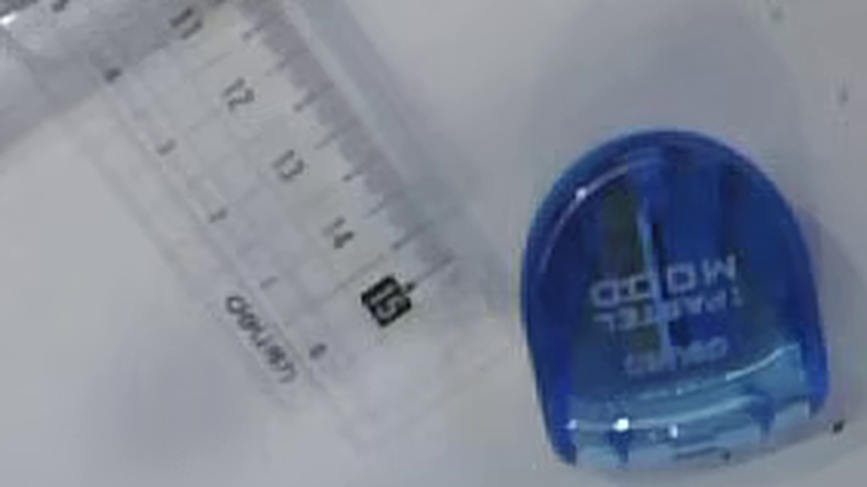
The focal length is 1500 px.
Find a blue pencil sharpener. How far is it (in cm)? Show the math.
Pixel: (672, 295)
Edge pixels: (642, 136), (696, 459)
Apparent span = √((696 − 642)² + (459 − 136)²) = 327 px
Real span ≈ 4.0 cm
Distance from the camera = focal length × real span ÷ apparent span = 1500 × 4.0 ÷ 327 = 18.3 cm
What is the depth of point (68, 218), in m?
0.194
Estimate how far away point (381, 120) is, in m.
0.193
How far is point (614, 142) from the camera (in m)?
0.185
